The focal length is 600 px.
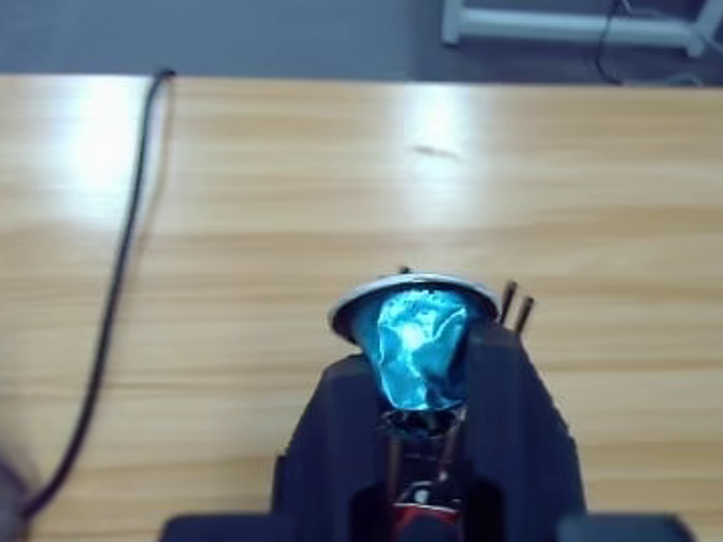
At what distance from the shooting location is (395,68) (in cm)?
175.1

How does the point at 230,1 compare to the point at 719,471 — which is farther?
the point at 230,1

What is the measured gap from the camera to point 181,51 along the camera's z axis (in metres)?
1.77

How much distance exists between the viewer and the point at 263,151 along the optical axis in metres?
0.50

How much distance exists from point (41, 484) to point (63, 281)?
0.14 m

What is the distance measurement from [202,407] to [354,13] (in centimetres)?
170.8

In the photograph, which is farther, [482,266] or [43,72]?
[43,72]

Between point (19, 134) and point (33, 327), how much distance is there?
174 millimetres

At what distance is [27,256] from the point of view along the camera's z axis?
1.455 ft

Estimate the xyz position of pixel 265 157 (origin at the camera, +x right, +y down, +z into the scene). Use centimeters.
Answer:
(-7.3, -8.5, 49.5)

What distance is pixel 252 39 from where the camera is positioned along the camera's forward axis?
180.7cm

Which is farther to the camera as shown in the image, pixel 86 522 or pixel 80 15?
pixel 80 15

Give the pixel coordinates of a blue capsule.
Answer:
(423, 350)

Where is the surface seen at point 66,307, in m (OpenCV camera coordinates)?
(-0.194, 0.026, 0.420)

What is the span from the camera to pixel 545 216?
461mm

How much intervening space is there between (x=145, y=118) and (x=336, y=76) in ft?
4.22

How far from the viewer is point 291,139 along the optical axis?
0.51 meters

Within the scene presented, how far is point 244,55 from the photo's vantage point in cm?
176.8
